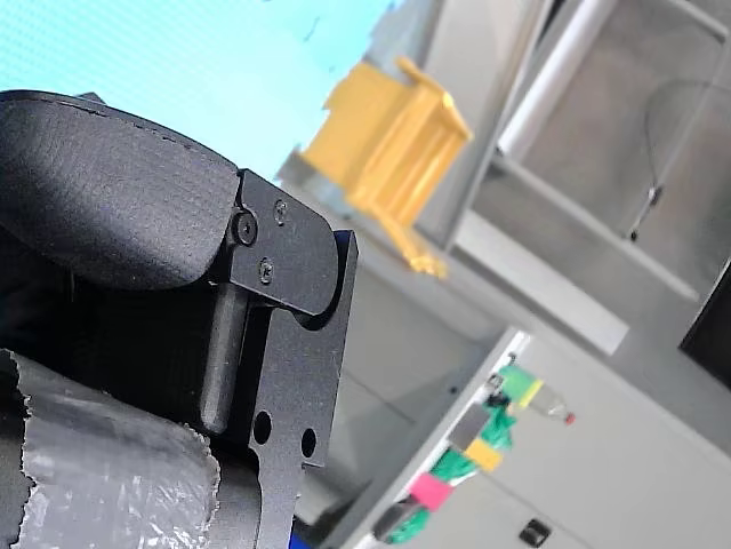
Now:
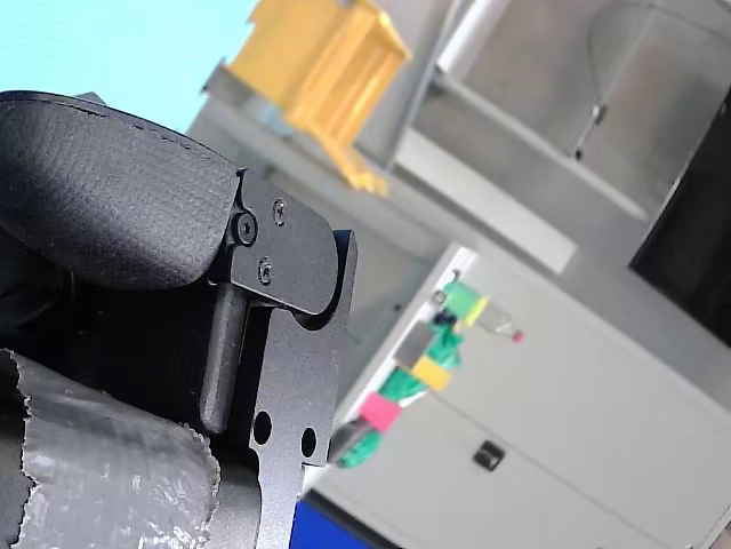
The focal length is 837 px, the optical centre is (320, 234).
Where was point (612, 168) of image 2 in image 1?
[666, 250]
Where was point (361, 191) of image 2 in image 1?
[421, 274]
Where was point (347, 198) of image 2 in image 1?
[407, 280]
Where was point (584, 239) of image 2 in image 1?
[636, 321]
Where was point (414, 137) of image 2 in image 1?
[473, 219]
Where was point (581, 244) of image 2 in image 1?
[634, 325]
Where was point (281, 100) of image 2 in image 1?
[343, 180]
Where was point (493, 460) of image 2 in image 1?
[539, 538]
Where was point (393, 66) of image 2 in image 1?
[454, 147]
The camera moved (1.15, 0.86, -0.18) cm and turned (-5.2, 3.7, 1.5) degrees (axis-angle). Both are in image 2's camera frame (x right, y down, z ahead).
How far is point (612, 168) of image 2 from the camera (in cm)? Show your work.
Same point in image 1: (666, 250)
Lens distortion: too large to triangulate
Depth by eye ≈ 205.1 cm
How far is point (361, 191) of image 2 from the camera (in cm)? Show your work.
Same point in image 1: (421, 274)
Lens distortion: small
With the camera's turn undone = (421, 274) rotated by (5.2, -3.7, -1.5) degrees = (366, 196)
Disparity in x = 366 − 361 = 5 px, too small to triangulate
Depth by eye ≈ 147.3 cm
